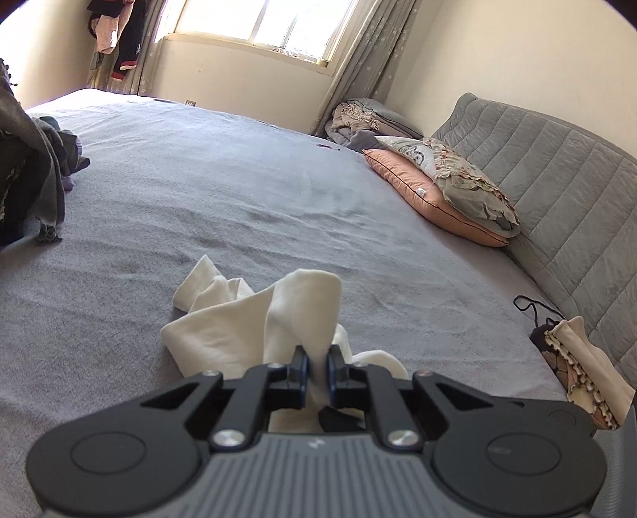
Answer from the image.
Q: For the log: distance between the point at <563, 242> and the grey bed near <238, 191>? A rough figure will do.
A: 994 millimeters
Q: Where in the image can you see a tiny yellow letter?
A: The camera can't see the tiny yellow letter from here.
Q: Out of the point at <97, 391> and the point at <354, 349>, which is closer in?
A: The point at <97, 391>
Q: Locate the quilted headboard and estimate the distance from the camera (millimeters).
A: <557, 171>, 791 millimeters
